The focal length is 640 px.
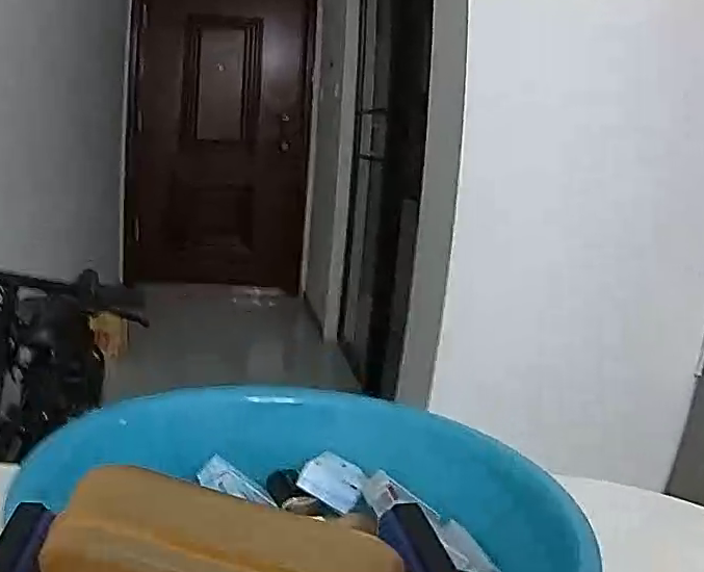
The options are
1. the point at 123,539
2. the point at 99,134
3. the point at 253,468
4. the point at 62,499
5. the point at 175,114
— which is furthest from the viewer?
the point at 175,114

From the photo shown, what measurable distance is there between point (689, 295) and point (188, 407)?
1.794 meters

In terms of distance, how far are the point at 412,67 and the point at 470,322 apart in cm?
114.7

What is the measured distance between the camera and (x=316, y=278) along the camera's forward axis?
3924 mm

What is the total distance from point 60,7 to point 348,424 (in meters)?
2.365

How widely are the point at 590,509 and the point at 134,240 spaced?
397.9cm

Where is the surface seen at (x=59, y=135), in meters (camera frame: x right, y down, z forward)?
(-1.166, -0.642, 2.372)

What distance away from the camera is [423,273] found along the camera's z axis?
1851 millimetres

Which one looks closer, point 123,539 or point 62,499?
point 123,539

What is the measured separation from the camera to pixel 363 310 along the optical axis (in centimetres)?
295.2

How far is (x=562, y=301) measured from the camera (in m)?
1.731

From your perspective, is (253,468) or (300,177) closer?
(253,468)

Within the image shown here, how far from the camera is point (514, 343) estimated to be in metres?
1.738

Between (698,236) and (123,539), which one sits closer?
(123,539)

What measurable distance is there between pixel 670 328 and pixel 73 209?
7.995ft

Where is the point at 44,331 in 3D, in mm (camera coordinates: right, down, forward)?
(-617, 85, 1180)

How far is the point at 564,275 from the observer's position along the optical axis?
5.628 feet

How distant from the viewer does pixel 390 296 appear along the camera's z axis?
2.695m

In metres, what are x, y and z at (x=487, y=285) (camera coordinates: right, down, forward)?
(0.362, -0.006, 1.683)

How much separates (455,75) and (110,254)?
105.38 inches

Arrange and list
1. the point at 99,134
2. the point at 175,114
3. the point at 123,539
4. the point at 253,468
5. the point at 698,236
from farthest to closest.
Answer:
the point at 175,114 > the point at 99,134 > the point at 698,236 > the point at 253,468 > the point at 123,539

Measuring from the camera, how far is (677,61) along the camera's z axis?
162.9 cm

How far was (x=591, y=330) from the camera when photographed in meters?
1.769
